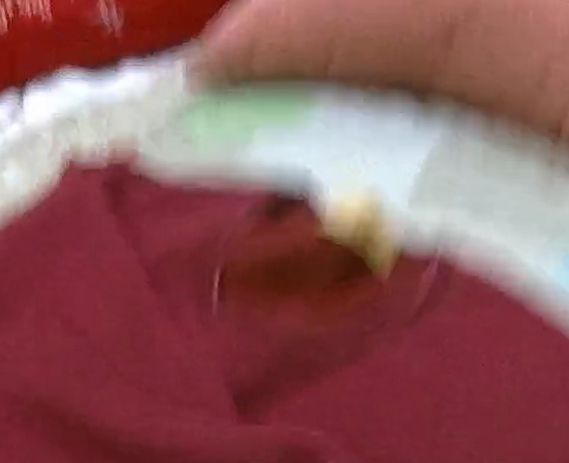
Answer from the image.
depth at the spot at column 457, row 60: 34cm
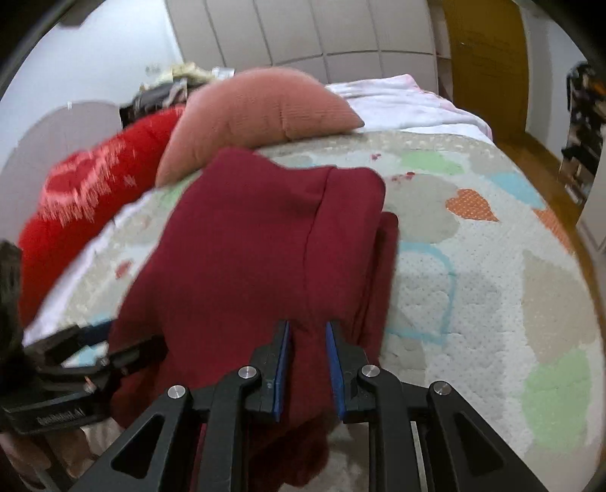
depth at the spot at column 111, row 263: 30cm
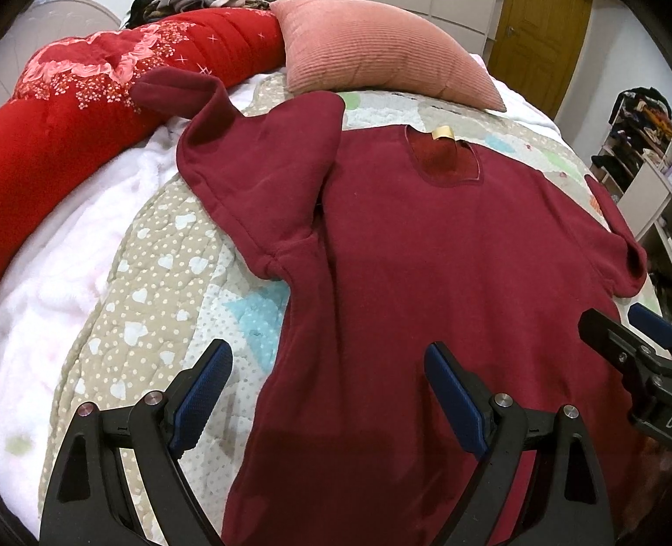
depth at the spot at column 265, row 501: 8cm
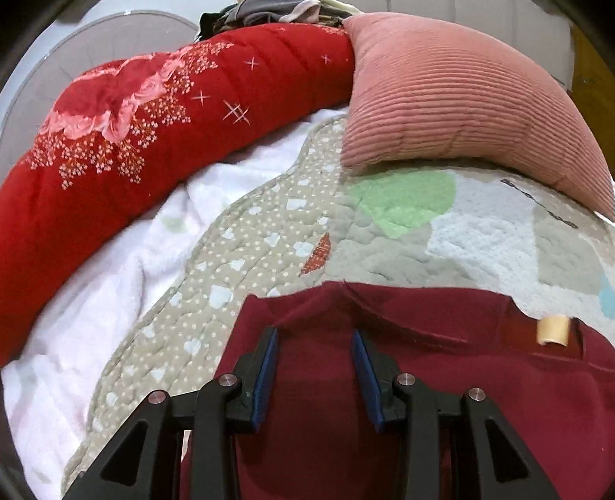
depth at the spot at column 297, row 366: 11cm
